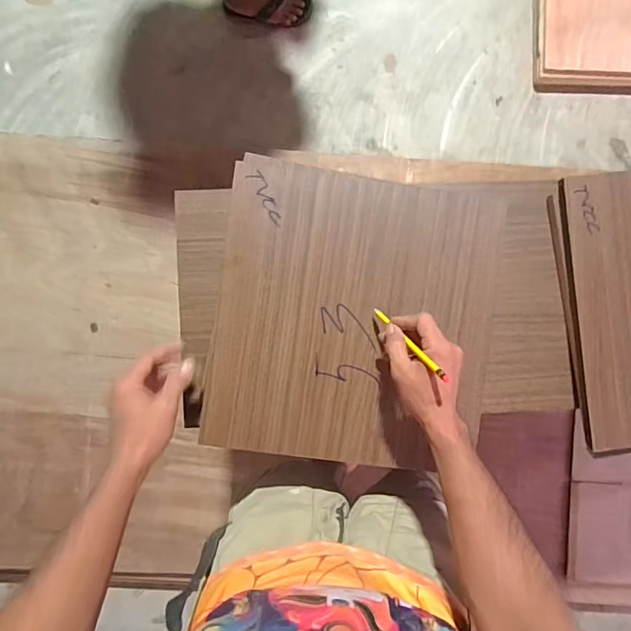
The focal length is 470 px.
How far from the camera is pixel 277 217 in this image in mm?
664

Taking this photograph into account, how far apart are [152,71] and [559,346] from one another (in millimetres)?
1471

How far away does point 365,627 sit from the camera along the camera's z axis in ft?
1.16

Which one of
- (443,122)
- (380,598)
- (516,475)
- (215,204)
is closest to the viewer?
(380,598)

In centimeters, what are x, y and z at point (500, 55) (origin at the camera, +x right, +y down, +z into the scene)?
(58.7, -81.3, 145.4)

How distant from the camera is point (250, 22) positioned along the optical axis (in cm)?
154.0

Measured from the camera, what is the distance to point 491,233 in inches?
25.08

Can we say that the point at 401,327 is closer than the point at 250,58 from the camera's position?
Yes

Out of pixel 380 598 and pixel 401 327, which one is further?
pixel 401 327

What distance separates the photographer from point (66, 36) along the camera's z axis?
156.5 centimetres

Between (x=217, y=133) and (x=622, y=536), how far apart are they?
175.1 cm

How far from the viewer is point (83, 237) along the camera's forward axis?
143.2cm

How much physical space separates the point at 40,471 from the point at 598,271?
59.01 inches

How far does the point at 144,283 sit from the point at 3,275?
38.7 cm

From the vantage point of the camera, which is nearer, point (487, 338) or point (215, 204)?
point (487, 338)

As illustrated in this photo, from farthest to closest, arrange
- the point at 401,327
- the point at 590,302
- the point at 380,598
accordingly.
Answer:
the point at 590,302 → the point at 401,327 → the point at 380,598

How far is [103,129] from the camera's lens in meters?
1.59

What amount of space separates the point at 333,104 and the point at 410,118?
0.811 ft

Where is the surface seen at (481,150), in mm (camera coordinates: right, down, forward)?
(542, -532, 1493)

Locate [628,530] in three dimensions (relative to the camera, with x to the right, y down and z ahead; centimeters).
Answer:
(93.9, 64.7, 130.0)

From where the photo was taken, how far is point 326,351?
2.154ft

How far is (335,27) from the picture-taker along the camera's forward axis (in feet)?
4.96

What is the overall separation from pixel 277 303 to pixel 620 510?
4.256ft
